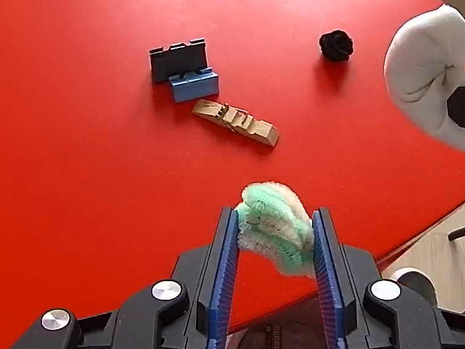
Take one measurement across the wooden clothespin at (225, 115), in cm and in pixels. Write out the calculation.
True size ≈ 6.0 cm
Edge pixels: (196, 103), (278, 138)
Size in pixels = √((278 - 196)² + (138 - 103)²) = 89 px
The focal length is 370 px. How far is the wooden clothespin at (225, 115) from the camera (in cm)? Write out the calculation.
Depth = focal length · true size / size in pixels = 370 · 6.0 / 89 = 24.9 cm
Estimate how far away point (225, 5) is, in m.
0.31
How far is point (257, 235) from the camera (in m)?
0.11
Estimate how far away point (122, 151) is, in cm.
21.9
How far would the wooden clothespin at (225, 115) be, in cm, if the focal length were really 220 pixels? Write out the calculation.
Depth = focal length · true size / size in pixels = 220 · 6.0 / 89 = 14.8 cm
